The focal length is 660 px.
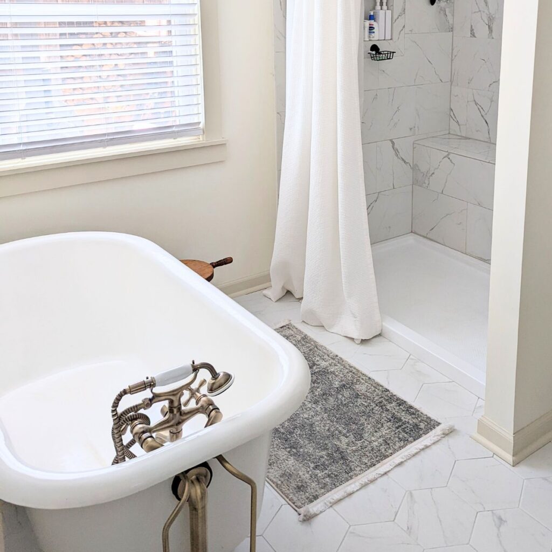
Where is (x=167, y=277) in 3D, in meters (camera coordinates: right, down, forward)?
(-0.39, 0.00, 2.39)

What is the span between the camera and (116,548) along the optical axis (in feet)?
4.71

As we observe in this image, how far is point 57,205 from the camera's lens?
9.29ft

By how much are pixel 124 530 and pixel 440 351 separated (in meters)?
1.72

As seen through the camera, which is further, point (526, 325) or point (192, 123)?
point (192, 123)

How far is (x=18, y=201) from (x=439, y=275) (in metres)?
2.23

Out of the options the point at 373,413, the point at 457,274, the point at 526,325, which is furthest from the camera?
the point at 457,274

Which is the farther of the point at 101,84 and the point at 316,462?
the point at 101,84

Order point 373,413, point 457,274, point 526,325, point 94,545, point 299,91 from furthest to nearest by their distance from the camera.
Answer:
point 457,274
point 299,91
point 373,413
point 526,325
point 94,545

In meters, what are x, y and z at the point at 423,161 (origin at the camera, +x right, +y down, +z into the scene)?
(0.89, -0.68, 3.99)

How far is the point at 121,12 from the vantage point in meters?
2.77

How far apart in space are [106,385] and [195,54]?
1536 mm

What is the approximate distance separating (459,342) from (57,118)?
1984 millimetres

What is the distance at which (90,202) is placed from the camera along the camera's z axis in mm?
2914

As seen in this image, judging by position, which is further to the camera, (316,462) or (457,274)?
(457,274)

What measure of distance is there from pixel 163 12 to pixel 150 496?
86.0 inches

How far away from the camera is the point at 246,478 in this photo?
1.46m

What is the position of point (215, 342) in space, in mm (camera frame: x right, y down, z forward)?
(-192, 209, 2100)

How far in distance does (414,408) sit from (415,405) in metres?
0.02

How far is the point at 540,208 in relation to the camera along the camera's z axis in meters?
1.99

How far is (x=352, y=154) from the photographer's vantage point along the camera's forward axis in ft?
9.18

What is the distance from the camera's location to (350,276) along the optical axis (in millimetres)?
2932

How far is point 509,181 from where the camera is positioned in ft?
6.44
